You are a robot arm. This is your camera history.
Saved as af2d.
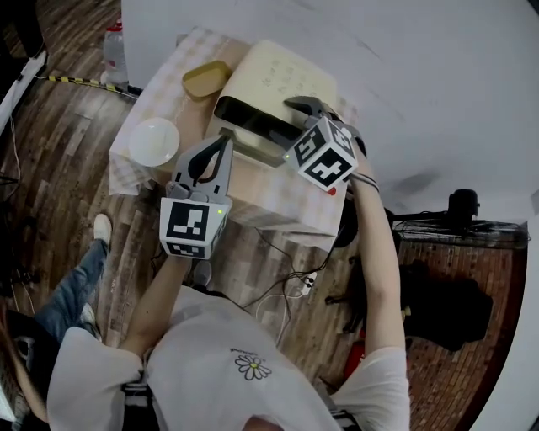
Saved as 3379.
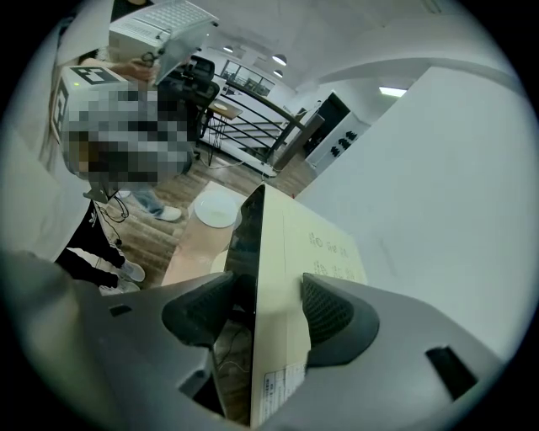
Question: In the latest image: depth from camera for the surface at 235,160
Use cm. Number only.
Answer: 201.5

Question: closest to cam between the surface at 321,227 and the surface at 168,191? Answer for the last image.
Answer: surface at 321,227

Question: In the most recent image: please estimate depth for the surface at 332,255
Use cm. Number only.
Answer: 15.1

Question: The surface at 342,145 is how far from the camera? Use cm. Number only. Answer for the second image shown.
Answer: 357.4

